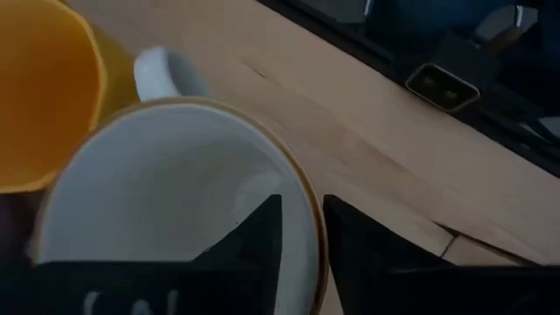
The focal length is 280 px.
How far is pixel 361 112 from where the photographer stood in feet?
0.801

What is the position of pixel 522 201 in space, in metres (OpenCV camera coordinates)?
(0.193, 0.033, 0.225)

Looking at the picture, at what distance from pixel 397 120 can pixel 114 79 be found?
20.8 cm

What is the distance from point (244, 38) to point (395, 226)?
0.205 metres

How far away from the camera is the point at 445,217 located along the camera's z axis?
230 mm

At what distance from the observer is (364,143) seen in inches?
9.51

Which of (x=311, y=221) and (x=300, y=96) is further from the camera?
(x=300, y=96)

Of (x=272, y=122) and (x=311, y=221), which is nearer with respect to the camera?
(x=311, y=221)

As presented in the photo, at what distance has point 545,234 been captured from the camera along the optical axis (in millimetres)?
221

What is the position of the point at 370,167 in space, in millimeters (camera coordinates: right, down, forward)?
(75, 6, 239)

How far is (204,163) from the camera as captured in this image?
127mm

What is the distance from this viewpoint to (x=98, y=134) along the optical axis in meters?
0.098

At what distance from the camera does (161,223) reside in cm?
12.8

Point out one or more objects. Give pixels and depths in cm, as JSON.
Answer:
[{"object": "teal mug", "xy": [176, 201], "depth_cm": 13.2}]

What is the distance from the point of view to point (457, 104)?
0.210 metres

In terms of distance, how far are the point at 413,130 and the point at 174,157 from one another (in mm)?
198

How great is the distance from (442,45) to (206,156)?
6.69 inches

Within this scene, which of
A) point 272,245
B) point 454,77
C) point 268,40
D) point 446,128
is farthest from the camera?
point 268,40
